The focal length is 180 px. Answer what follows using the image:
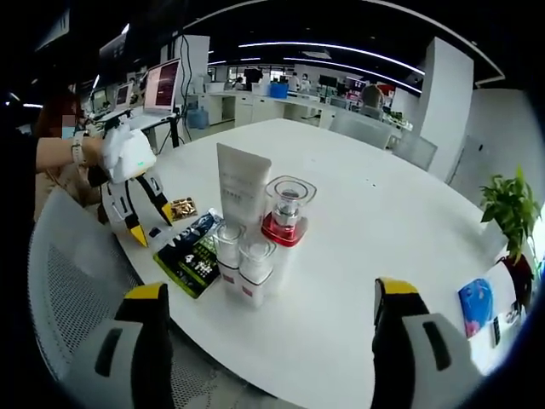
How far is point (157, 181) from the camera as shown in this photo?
10.52 inches

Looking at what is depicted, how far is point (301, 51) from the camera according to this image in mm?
4064

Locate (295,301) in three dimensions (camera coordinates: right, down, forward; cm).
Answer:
(3.5, 13.6, 22.4)

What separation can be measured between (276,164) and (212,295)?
432 millimetres

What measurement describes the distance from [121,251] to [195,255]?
0.538ft

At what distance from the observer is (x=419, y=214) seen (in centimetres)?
41.6

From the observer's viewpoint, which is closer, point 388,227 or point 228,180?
point 228,180

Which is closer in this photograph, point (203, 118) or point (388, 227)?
point (388, 227)

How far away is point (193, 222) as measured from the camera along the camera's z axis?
321 millimetres

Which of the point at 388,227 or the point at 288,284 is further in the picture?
the point at 388,227

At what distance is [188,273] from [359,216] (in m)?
0.372

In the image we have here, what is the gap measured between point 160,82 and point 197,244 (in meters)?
0.732

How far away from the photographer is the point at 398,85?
327.7cm

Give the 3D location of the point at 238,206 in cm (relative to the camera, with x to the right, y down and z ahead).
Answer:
(-3.2, 0.3, 17.1)

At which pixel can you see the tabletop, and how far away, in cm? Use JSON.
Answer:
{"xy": [375, 230], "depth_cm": 35.0}

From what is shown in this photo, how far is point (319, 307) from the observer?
0.217 meters

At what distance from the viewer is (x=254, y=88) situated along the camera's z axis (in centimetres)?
260.2

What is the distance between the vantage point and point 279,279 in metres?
0.200
